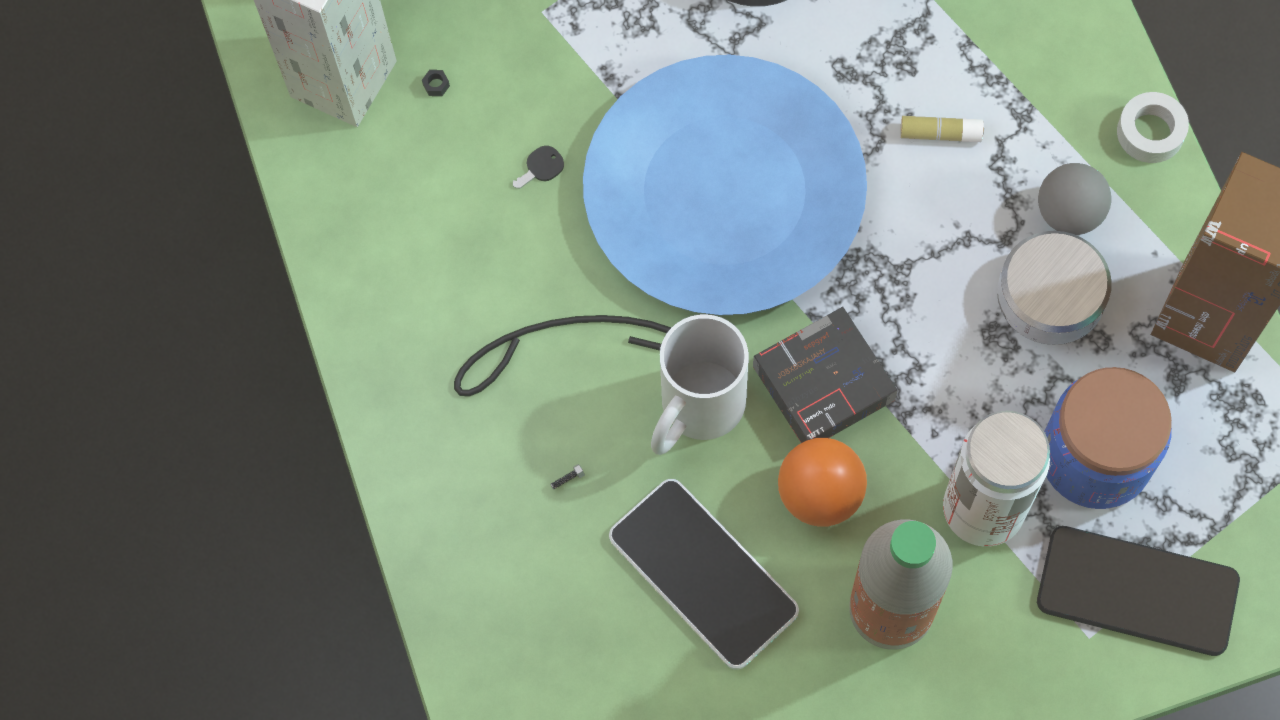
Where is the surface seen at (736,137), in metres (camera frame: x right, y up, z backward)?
(0.078, 0.180, -1.856)

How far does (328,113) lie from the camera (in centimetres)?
187.4

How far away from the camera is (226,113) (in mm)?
2616

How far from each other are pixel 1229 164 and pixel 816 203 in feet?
2.958

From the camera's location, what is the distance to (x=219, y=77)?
8.634 ft

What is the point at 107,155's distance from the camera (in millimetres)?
2602

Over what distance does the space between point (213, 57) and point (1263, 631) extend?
1440 mm

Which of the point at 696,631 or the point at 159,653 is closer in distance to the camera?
the point at 696,631

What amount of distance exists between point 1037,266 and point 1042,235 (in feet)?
0.087

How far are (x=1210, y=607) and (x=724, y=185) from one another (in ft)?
1.640

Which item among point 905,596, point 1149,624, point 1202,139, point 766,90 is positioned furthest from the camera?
point 1202,139

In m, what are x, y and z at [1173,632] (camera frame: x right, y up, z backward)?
(0.396, -0.202, -1.707)

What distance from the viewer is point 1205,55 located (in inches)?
102.74

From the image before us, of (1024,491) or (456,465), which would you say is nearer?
(1024,491)

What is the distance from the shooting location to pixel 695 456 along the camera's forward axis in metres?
1.771

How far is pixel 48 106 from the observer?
8.611 feet

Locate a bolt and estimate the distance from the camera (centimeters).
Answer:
(568, 476), 176.1 centimeters

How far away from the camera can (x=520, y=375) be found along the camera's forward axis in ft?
5.895
